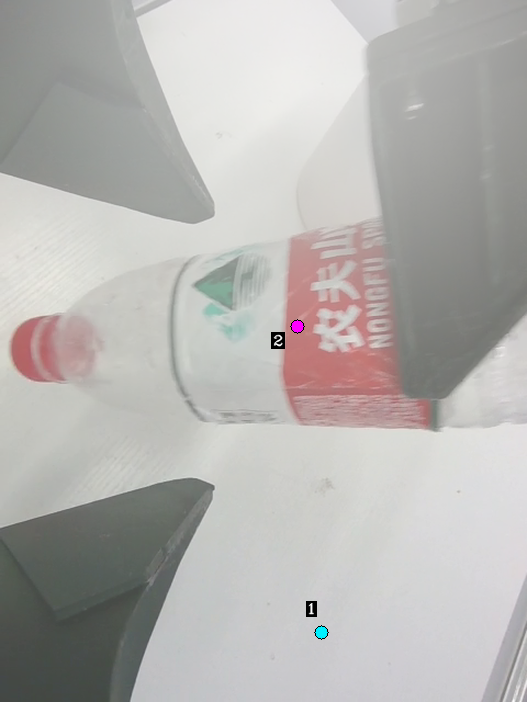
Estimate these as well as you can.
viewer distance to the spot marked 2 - 131 millimeters.
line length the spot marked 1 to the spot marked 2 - 340 millimeters.
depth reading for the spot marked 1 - 361 millimeters.
